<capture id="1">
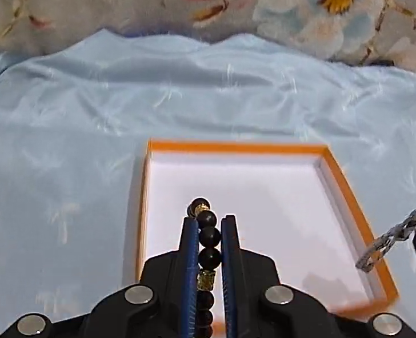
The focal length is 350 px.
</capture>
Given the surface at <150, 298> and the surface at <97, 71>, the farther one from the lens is the surface at <97, 71>.
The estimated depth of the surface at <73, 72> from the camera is 46 centimeters.
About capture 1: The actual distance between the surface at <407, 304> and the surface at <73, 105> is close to 44 centimeters.
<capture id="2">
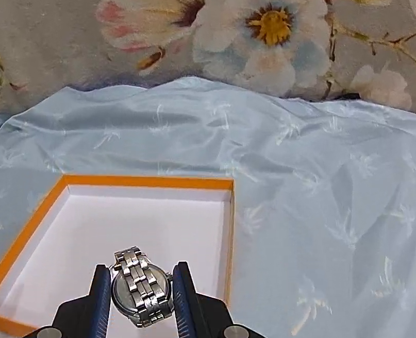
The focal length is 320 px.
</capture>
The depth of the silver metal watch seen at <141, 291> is 11 centimeters.
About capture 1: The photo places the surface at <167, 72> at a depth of 46 centimeters.
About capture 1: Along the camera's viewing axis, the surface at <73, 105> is 43 centimeters out.
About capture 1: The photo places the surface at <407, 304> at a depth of 27 centimeters.
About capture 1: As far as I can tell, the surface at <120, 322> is 7 centimeters from the camera.
